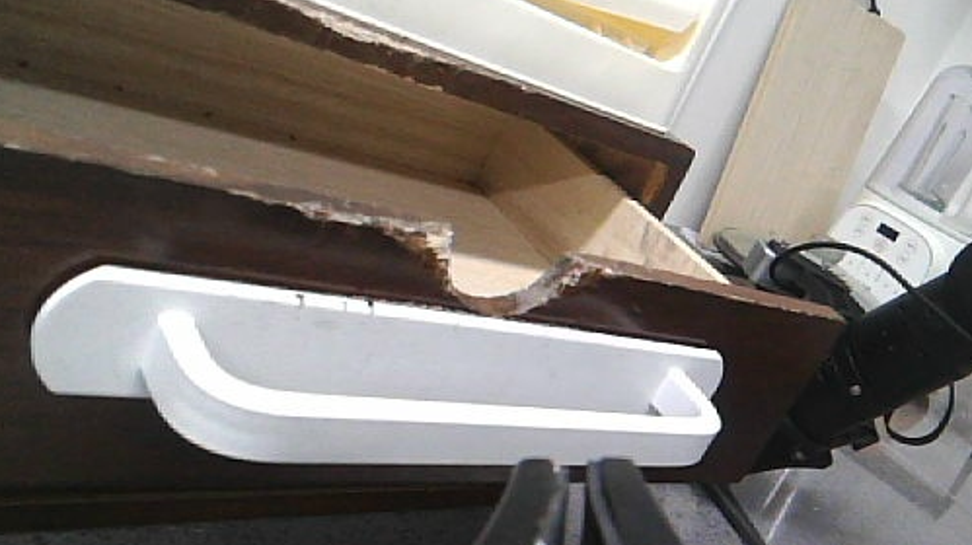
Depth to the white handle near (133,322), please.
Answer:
0.195 m
